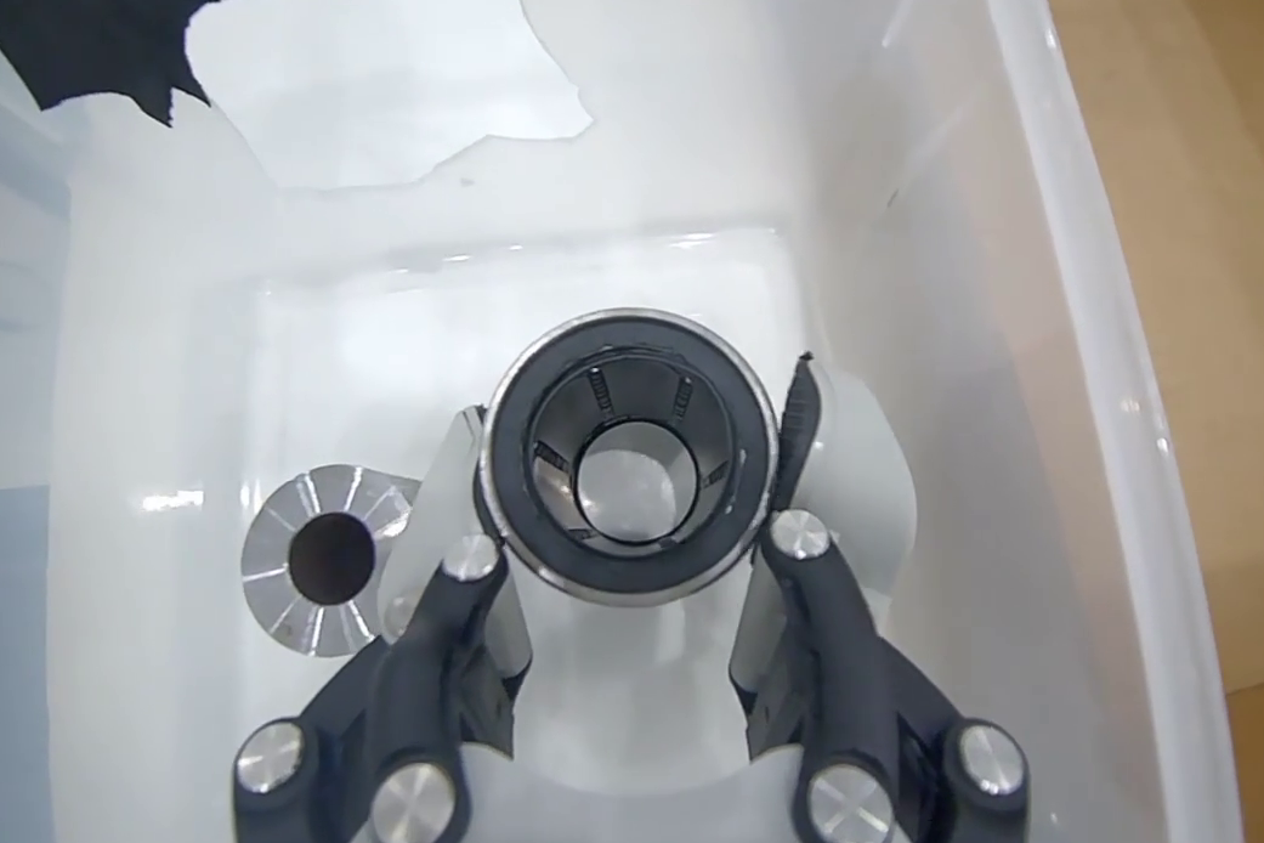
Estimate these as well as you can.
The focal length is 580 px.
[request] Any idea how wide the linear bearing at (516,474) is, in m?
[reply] approx. 0.050m
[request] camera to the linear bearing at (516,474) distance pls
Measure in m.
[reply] approx. 0.100m
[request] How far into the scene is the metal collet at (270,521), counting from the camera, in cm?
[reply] approx. 11.7cm
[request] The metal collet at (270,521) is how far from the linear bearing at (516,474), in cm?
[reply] approx. 5.9cm
